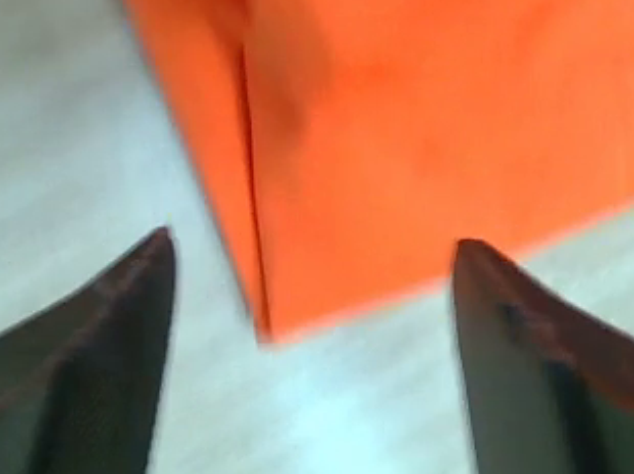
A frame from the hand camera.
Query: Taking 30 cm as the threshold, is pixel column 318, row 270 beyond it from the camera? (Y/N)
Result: N
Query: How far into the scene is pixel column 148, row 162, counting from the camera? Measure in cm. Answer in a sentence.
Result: Along the camera's viewing axis, pixel column 148, row 162 is 19.9 cm out.
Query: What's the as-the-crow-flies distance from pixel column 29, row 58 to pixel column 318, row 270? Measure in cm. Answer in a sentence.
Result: Taking depth into account, pixel column 29, row 58 and pixel column 318, row 270 are 9.0 cm apart.
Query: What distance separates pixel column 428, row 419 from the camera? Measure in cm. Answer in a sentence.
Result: The estimated depth of pixel column 428, row 419 from the camera is 28.5 cm.
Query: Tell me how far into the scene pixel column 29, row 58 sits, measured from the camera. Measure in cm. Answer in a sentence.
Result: The distance from the camera to pixel column 29, row 58 comes out to 17.6 cm.
